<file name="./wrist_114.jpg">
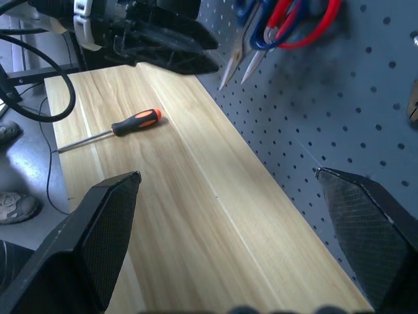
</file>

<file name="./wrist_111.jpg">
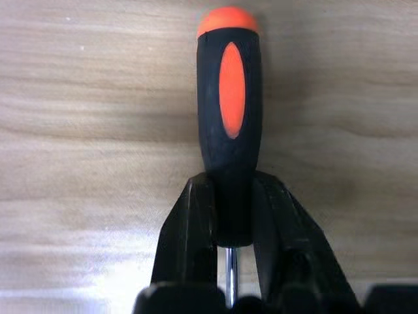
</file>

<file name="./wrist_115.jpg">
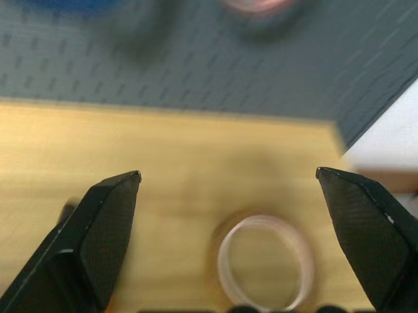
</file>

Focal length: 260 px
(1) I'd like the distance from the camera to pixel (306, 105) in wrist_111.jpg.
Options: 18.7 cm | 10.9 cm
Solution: 10.9 cm
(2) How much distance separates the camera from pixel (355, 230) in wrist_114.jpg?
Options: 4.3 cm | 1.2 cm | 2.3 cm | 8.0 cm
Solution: 8.0 cm
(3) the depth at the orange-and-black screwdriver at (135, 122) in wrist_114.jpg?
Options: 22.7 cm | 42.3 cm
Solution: 42.3 cm
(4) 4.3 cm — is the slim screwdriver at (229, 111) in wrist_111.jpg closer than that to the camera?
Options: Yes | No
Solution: No
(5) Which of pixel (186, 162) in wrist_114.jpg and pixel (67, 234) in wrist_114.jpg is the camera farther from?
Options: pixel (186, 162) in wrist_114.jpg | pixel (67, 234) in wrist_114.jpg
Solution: pixel (186, 162) in wrist_114.jpg
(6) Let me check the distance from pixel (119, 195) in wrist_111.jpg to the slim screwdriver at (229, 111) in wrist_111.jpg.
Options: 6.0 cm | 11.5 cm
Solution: 6.0 cm
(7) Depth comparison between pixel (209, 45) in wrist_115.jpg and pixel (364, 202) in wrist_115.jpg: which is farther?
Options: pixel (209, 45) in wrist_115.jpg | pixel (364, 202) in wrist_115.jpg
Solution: pixel (209, 45) in wrist_115.jpg
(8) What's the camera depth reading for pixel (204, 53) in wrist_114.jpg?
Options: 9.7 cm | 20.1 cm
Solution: 20.1 cm
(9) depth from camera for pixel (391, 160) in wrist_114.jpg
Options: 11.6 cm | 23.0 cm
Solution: 23.0 cm
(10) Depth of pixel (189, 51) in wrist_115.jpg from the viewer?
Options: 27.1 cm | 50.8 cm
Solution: 27.1 cm
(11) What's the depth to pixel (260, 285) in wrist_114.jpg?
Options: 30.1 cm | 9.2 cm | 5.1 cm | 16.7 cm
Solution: 30.1 cm
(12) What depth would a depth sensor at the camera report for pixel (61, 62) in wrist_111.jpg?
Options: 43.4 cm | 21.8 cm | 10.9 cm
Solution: 10.9 cm
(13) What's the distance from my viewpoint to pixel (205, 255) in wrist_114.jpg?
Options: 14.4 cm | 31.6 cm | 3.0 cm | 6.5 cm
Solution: 31.6 cm
